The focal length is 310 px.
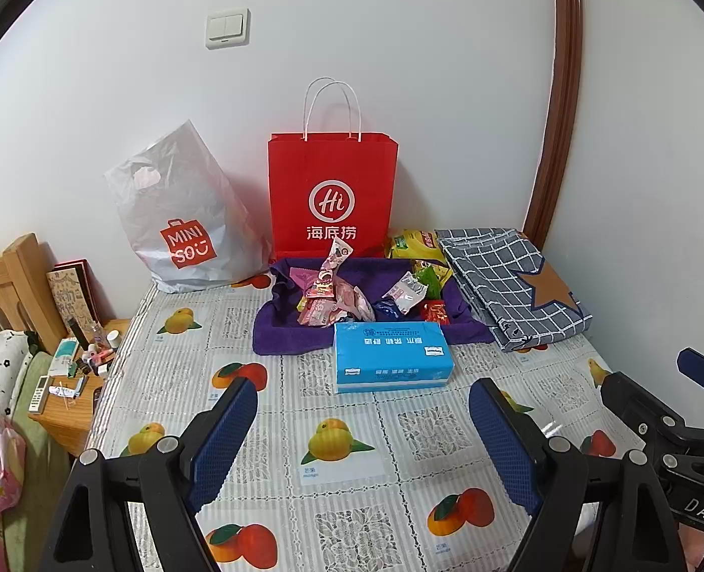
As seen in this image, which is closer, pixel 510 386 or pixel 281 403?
pixel 281 403

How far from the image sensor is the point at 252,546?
0.219m

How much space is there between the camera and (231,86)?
493 mm

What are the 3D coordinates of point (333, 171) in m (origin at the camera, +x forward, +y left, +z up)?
(0.521, 0.033, 0.203)

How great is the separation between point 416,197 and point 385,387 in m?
0.477

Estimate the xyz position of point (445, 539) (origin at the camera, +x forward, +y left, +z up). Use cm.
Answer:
(23.4, -9.8, -26.8)

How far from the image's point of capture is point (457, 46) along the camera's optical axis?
0.501 m

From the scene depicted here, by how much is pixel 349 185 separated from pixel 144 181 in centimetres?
35.9

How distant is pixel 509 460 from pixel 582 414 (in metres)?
0.446

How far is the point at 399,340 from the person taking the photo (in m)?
0.403

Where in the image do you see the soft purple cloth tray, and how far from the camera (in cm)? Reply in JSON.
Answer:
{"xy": [278, 330], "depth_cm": 44.1}

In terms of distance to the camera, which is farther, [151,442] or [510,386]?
[510,386]

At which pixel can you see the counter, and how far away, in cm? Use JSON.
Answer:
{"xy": [347, 511], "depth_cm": 26.5}

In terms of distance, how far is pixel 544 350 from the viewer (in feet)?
1.552

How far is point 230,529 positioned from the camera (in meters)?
0.231

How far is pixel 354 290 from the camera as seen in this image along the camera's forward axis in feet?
1.698

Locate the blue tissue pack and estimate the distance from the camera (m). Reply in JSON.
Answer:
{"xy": [391, 363], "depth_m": 0.375}

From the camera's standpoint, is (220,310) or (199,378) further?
(220,310)

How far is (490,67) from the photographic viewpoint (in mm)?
534

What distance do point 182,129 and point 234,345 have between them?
35.3cm
